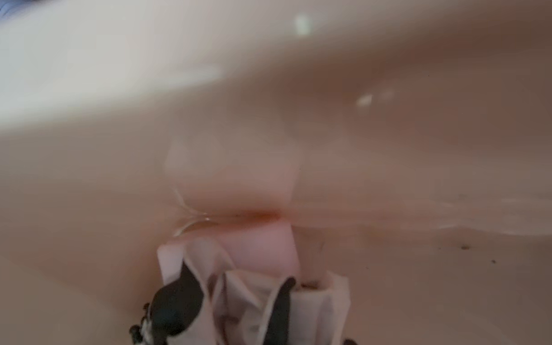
Depth-wise, of the pale pink folded umbrella at pixel (253, 294) and pixel (406, 323), the nearer is the pale pink folded umbrella at pixel (253, 294).
The estimated distance from the pale pink folded umbrella at pixel (253, 294) to pixel (469, 330) is 10.6 cm.
The direct distance between pixel (551, 335) and pixel (416, 317) works out to 4.6 cm.
Comparing pixel (326, 333) with pixel (416, 317), the object at greater depth is pixel (416, 317).
The scene depth at pixel (420, 339) is 14.1 cm.
Relative to the camera, pixel (343, 303) sits at a depth of 8.9 cm.
Pixel (551, 335) sits 12.9 cm from the camera.
In camera coordinates, pixel (469, 330) has a depth of 13.7 cm.
